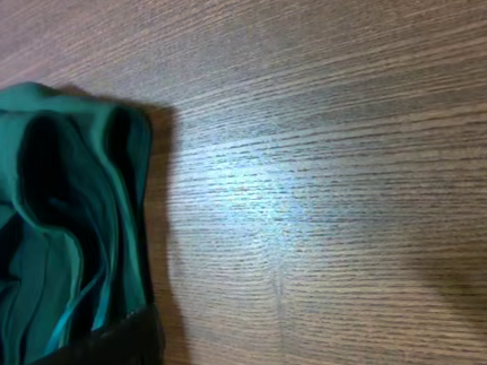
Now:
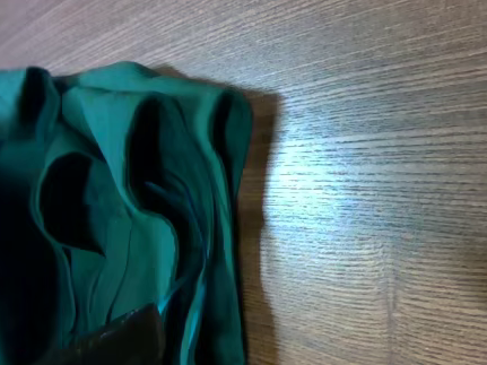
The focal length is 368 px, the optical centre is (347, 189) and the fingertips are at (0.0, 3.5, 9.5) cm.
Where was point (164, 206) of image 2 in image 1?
[67, 219]
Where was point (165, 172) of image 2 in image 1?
[70, 187]
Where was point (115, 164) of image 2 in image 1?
[12, 182]
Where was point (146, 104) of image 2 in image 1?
[36, 122]
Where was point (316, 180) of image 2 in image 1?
[210, 184]
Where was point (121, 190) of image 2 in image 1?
[18, 207]
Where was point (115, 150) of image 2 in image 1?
[11, 169]
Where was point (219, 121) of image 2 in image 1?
[119, 135]
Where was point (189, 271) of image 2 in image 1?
[95, 279]
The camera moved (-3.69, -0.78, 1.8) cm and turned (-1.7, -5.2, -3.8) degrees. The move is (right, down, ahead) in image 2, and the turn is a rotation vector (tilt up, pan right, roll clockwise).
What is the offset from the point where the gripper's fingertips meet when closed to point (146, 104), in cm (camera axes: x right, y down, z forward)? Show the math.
In image 1: (36, 122)
Lens distortion: small
Corrected for the turn = (36, 122) rotated by (1.7, 5.2, 3.8) degrees = (93, 97)
Shift in x = 93 − 146 = -53 px
Pixels from centre = 93 − 347 = -254 px
Depth = (focal length × move right − pixels from centre × move ahead) / shift = (368 × (-3.69) − (-254) × 1.8) / (-53) = (-1357.92 − (-457.2)) / (-53) = -900.72 / (-53) = 17.0 cm
Right of the camera = (x − centre x) × depth / focal length = (146 − 347) × 17.0 / 368 = -9.3 cm
Down from the camera = (y − centre y) × depth / focal length = (104 − 189) × 17.0 / 368 = -3.9 cm
Offset = (right, down, depth) − fingertips = (-9.3, -3.9, 17.0) − (0.0, 3.5, 9.5) = (-9.3, -7.4, 7.5) cm
Is that point where the fingertips would close? no
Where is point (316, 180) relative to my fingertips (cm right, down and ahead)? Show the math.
In image 1: (210, 184)
Lens distortion: small
Corrected for the turn = (210, 184) rotated by (1.7, 5.2, 3.8) degrees = (248, 166)
Shift in x = 248 − 316 = -68 px
Pixels from centre = 248 − 347 = -99 px
Depth = (focal length × move right − pixels from centre × move ahead) / shift = (368 × (-3.69) − (-99) × 1.8) / (-68) = (-1357.92 − (-178.2)) / (-68) = -1179.72 / (-68) = 17.3 cm
Right of the camera = (x − centre x) × depth / focal length = (316 − 347) × 17.3 / 368 = -1.5 cm
Down from the camera = (y − centre y) × depth / focal length = (180 − 189) × 17.3 / 368 = -0.4 cm
Offset = (right, down, depth) − fingertips = (-1.5, -0.4, 17.3) − (0.0, 3.5, 9.5) = (-1.5, -3.9, 7.8) cm
Is that point where the fingertips would close? no
